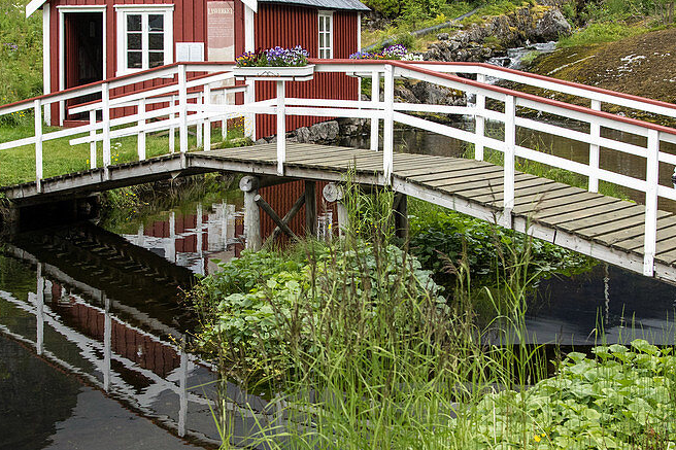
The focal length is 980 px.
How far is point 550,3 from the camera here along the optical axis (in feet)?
112

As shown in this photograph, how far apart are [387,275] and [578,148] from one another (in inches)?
627

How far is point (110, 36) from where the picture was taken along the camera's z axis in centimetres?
1827

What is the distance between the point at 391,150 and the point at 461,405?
577 cm

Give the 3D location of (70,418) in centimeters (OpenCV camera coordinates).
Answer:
(-193, 141, 714)

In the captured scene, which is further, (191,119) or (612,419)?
(191,119)

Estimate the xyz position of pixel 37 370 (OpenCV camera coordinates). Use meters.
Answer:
(-2.50, 1.21, 8.23)

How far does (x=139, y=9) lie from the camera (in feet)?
59.1

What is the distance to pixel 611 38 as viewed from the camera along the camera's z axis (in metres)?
27.8

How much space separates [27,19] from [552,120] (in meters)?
12.1

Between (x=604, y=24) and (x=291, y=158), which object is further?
(x=604, y=24)

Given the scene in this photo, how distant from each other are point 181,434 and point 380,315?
11.4 ft

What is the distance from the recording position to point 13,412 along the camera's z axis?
7.27m

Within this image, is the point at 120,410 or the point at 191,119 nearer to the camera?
the point at 120,410

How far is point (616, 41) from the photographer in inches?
1029

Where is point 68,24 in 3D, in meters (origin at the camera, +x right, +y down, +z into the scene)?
(-5.06, -3.78, 18.76)

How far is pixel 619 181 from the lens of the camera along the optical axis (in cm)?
815

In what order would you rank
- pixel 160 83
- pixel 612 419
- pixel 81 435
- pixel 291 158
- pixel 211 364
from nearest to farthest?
pixel 612 419 < pixel 81 435 < pixel 211 364 < pixel 291 158 < pixel 160 83

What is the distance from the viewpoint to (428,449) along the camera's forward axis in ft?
11.5

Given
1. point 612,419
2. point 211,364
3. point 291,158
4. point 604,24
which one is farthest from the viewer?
point 604,24

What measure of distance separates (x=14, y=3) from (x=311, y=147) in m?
13.8

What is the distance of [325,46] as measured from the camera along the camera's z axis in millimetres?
19698

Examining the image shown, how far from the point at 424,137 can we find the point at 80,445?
56.2 ft
